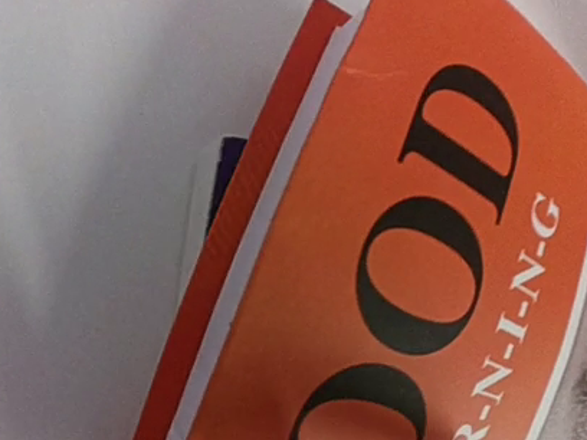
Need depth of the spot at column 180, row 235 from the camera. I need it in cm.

14.3 cm

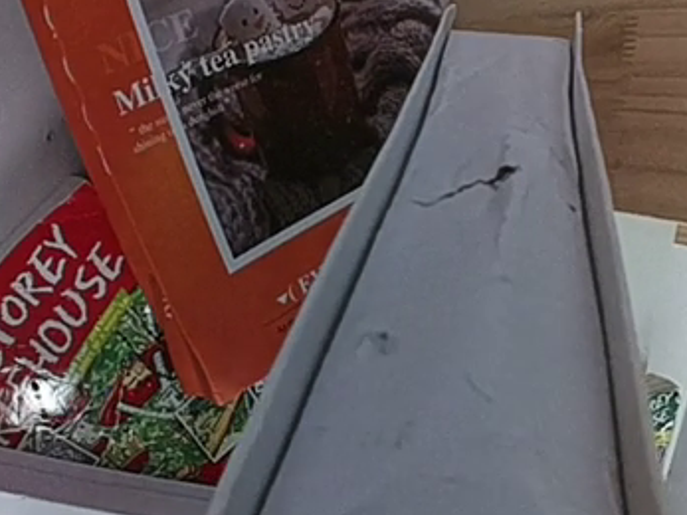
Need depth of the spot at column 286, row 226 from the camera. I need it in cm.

28.4 cm

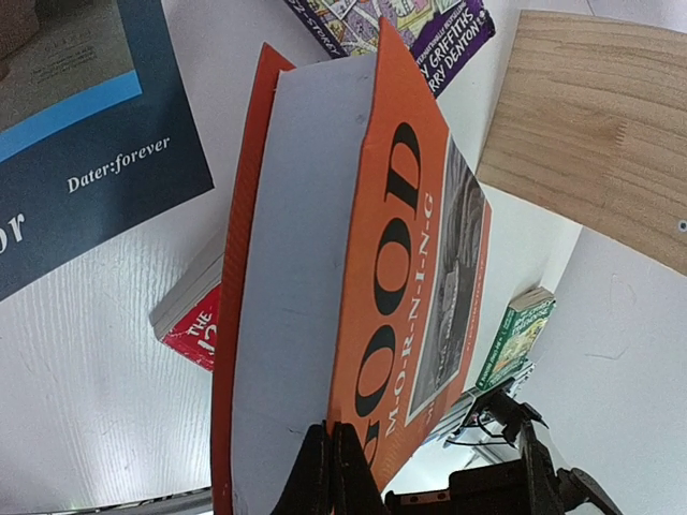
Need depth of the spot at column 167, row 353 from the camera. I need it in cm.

22.5 cm

